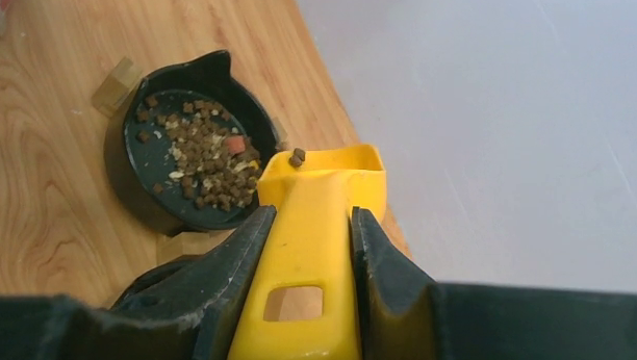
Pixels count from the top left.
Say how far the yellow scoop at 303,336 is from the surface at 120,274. About 10.7 inches.
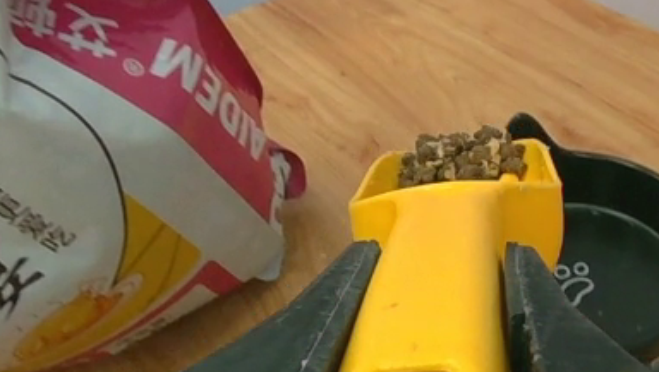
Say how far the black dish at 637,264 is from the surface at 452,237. About 8.8 inches.
